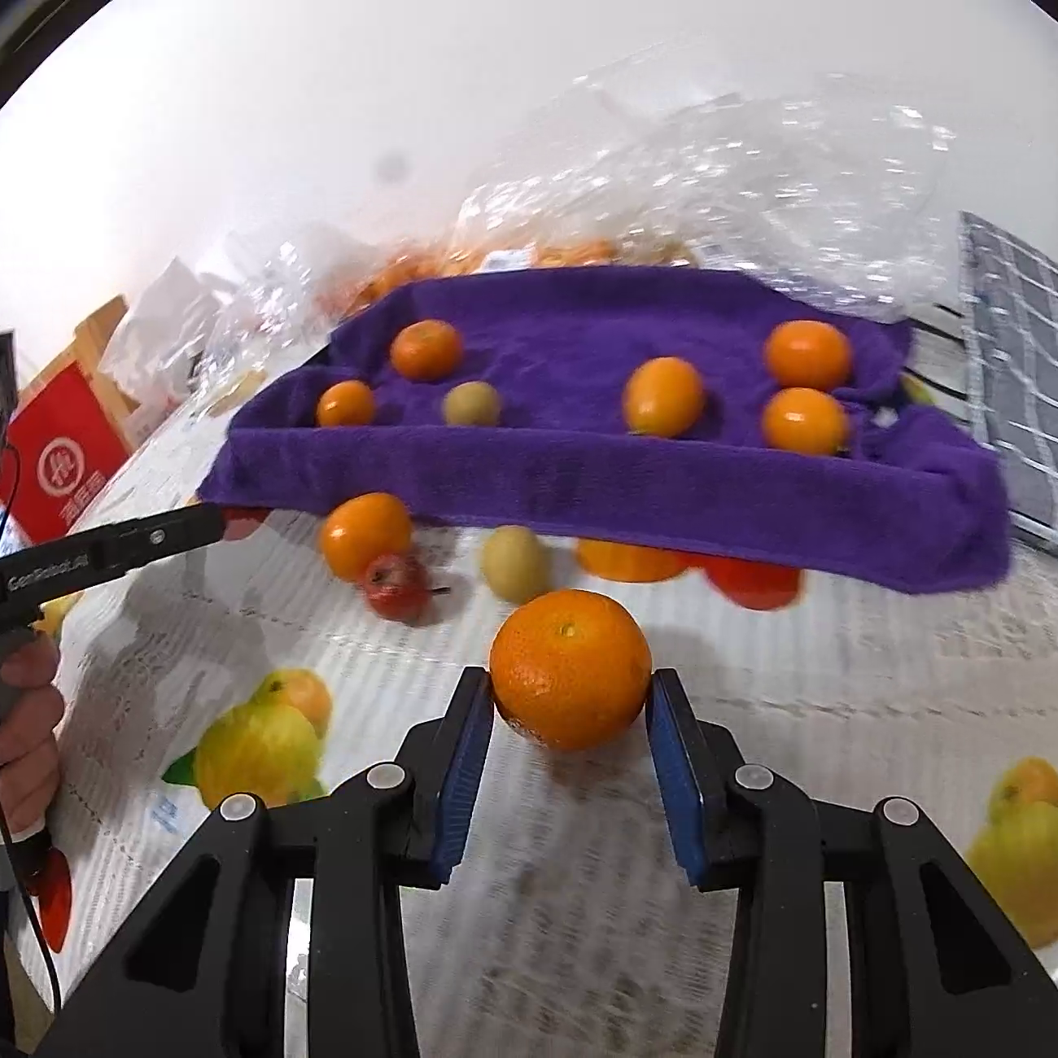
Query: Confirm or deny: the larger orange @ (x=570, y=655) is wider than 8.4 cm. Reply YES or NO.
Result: NO
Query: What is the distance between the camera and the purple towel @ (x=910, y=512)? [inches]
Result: About 5.3 in from the camera.
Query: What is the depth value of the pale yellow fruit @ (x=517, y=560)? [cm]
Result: Depth: 15.6 cm.
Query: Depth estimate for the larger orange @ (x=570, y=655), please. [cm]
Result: 10.7 cm.
